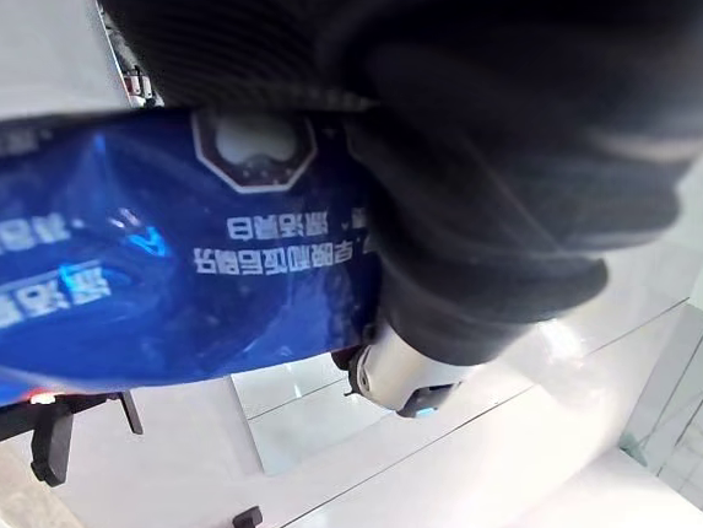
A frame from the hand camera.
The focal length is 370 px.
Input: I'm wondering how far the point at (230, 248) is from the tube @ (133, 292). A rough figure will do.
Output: ~2 cm
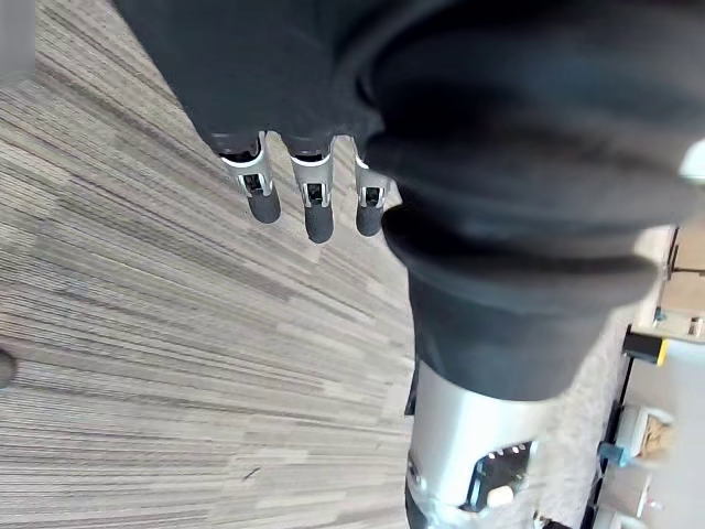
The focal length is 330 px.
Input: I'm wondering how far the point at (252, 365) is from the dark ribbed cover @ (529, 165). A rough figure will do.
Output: ~73 cm
